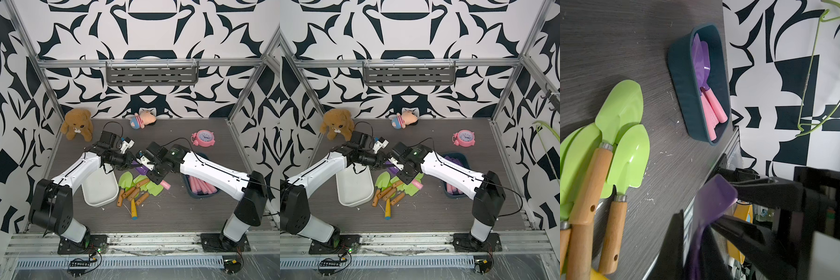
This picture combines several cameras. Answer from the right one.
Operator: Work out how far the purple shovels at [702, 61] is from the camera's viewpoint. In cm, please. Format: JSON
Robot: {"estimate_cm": 35.0}
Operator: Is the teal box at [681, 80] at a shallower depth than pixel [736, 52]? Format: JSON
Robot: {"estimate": true}
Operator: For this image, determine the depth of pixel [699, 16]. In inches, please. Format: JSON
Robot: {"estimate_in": 15.7}
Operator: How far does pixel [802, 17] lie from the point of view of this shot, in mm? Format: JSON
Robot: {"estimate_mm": 540}
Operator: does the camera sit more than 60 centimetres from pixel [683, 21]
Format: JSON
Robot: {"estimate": false}
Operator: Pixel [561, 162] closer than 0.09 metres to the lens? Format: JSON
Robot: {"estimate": false}
